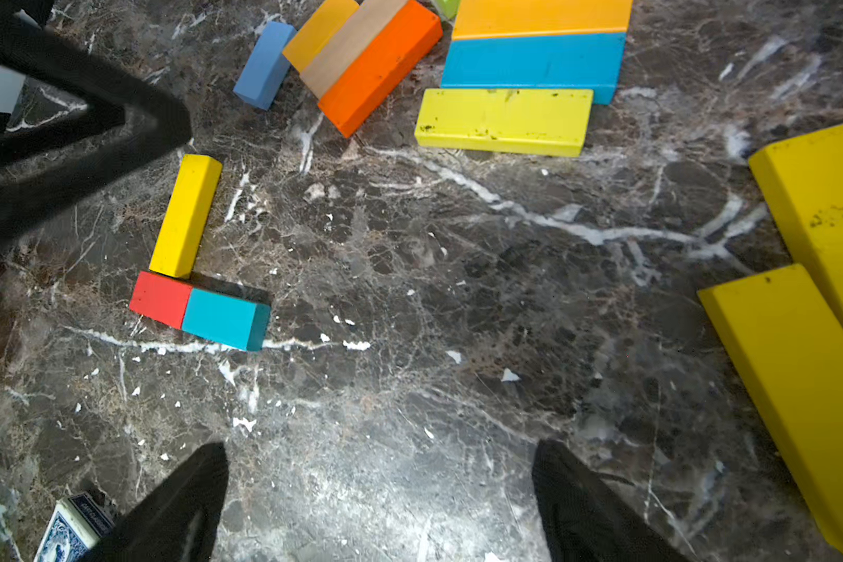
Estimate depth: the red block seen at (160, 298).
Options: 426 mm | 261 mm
261 mm
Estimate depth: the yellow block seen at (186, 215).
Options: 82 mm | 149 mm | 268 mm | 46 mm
268 mm
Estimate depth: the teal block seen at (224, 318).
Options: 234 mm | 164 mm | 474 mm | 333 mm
234 mm
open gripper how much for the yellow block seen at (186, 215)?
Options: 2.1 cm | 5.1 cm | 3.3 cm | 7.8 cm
3.3 cm
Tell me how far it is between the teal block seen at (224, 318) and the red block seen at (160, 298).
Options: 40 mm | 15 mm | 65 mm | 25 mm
65 mm
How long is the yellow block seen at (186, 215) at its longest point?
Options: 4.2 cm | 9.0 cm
9.0 cm
